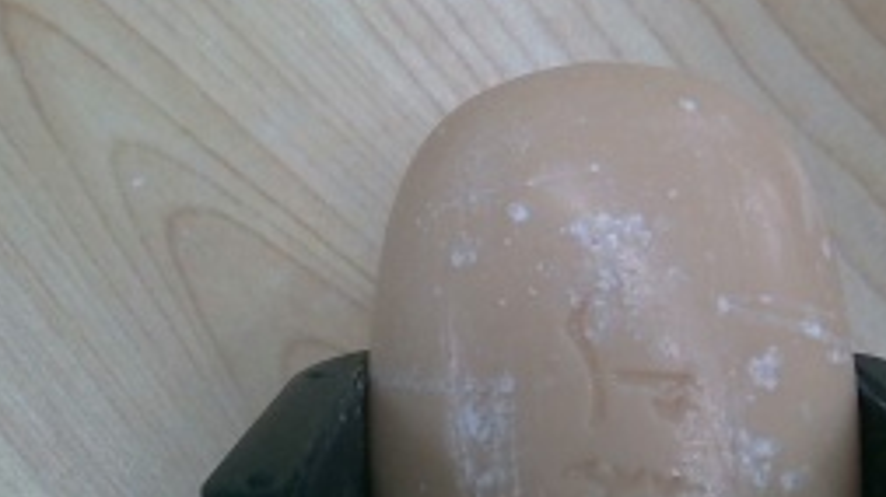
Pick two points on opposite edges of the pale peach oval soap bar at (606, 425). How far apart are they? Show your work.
Real span ~ 4.9 cm
Edge pixels: (372, 425), (856, 425)
Span in pixels = 856 - 372 = 484 px
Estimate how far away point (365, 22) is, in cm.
13.0
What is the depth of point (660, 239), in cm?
7.1
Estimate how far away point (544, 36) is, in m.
0.131
